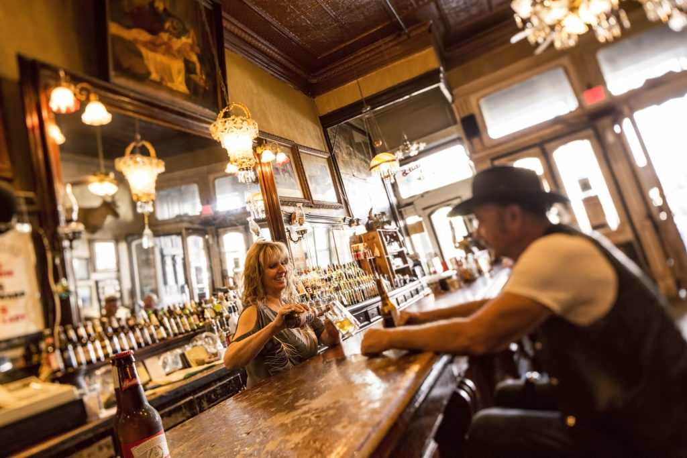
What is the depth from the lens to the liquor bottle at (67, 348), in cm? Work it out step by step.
Edge pixels: (65, 326), (68, 369)
Real size across the line of sight ≈ 25.3 cm
Apparent size = √((68 - 65)² + (369 - 326)²) = 43 px
Focal length ≈ 360 px
Distance from the camera = focal length × real size / apparent size = 360 × 25.3 / 43 = 211.8 cm
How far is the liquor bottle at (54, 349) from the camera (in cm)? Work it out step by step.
Edge pixels: (46, 329), (58, 372)
Real size across the line of sight ≈ 25.0 cm
Apparent size = √((58 - 46)² + (372 - 329)²) = 45 px
Distance from the camera = focal length × real size / apparent size = 360 × 25.0 / 45 = 200.0 cm
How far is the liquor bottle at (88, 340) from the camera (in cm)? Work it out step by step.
Edge pixels: (84, 322), (90, 363)
Real size across the line of sight ≈ 25.5 cm
Apparent size = √((90 - 84)² + (363 - 322)²) = 41 px
Distance from the camera = focal length × real size / apparent size = 360 × 25.5 / 41 = 223.9 cm
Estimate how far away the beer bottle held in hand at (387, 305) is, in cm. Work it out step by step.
Edge pixels: (379, 275), (390, 327)
Real size across the line of sight ≈ 26.6 cm
Apparent size = √((390 - 379)² + (327 - 275)²) = 53 px
Distance from the camera = focal length × real size / apparent size = 360 × 26.6 / 53 = 180.7 cm
